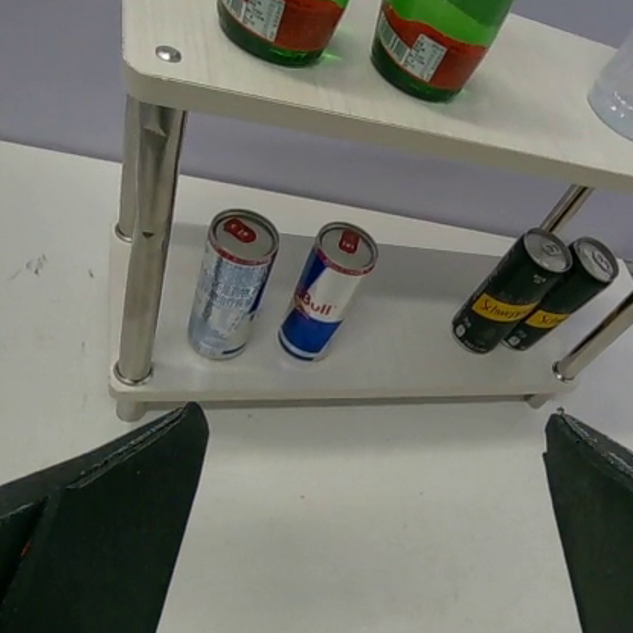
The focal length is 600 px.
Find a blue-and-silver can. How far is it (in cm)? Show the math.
Location: (241, 238)
Edges: (198, 278), (262, 291)
Apparent size = sqrt((262 - 198)^2 + (291 - 278)^2) = 65 px
Actual size ≈ 5.0 cm
Distance = focal length * actual size / apparent size = 600 * 5.0 / 65 = 46.2 cm
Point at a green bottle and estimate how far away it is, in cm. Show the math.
Location: (435, 28)
Edges: (374, 41), (491, 41)
Apparent size = 491 - 374 = 117 px
Actual size ≈ 6.7 cm
Distance = focal length * actual size / apparent size = 600 * 6.7 / 117 = 34.4 cm
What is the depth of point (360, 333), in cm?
60.9
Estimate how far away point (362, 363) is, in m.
0.588
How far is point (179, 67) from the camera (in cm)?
28.2
